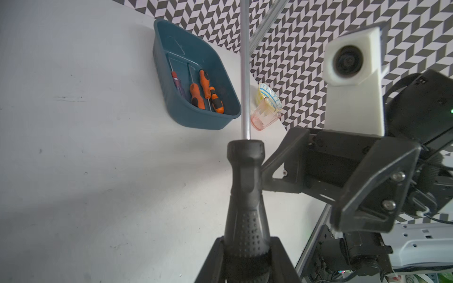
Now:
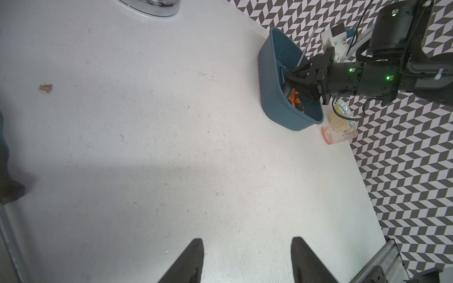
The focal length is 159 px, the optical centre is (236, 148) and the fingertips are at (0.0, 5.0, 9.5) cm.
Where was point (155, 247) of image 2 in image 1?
out of view
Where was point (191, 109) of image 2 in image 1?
[48, 152]
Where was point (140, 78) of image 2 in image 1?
out of view
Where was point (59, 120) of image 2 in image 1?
out of view
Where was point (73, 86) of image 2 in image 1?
out of view
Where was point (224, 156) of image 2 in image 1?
[121, 195]
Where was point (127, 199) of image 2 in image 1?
out of view
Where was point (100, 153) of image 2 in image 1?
out of view
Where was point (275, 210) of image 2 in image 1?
[208, 225]
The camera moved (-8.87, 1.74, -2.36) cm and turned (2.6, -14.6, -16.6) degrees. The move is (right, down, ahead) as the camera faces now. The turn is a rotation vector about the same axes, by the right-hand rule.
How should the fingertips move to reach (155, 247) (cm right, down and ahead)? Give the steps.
Match in image 1: out of view, so can't triangulate
Depth by eye ≈ 17.0 cm
Right of the camera ≈ -8.8 cm
Down from the camera ≈ 10.0 cm
From the fingertips = (right, down, depth) - fingertips = (-8.8, 10.0, 17.0) - (0.0, 5.0, 9.5) = (-8.8, 5.0, 7.5) cm
If I closed now, would that point be between the fingertips? no
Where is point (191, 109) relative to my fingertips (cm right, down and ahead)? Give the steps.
Match in image 1: (48, 152)
Lens distortion: small
With the camera's turn undone = (48, 152) rotated by (-2.6, 14.6, 16.6) degrees = (128, 120)
Disparity in x = 128 - 191 = -63 px
Pixels from centre = 128 - 236 = -108 px
Depth = (focal length · move right - pixels from centre · move ahead) / disparity = (159 · (-8.87) - (-108) · (-2.36)) / (-63) = (-1410.33 - 254.88) / (-63) = -1665.21 / (-63) = 26.4 cm
Right of the camera ≈ -7.4 cm
Down from the camera ≈ -6.0 cm
From the fingertips = (right, down, depth) - fingertips = (-7.4, -6.0, 26.4) - (0.0, 5.0, 9.5) = (-7.4, -11.0, 16.9) cm
If I closed now, would that point be between the fingertips? no
